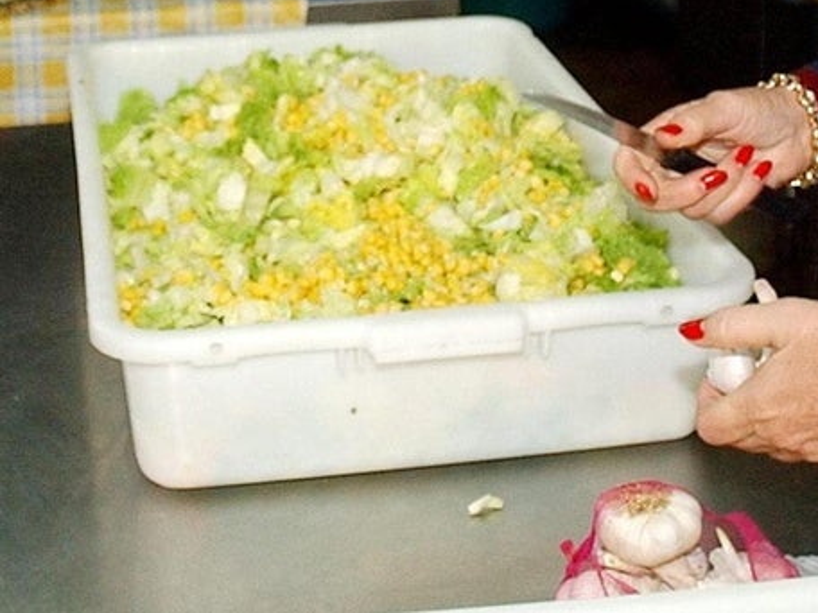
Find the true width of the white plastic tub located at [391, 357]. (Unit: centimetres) Approx. 38.7 centimetres
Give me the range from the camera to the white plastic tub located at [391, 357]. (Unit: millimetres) Approx. 1573 millimetres
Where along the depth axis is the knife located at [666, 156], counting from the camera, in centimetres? Approx. 173.3 centimetres
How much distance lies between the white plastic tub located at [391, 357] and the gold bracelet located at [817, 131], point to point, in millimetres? Approx. 345 millimetres
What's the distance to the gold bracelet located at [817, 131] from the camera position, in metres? Approx. 1.723 metres
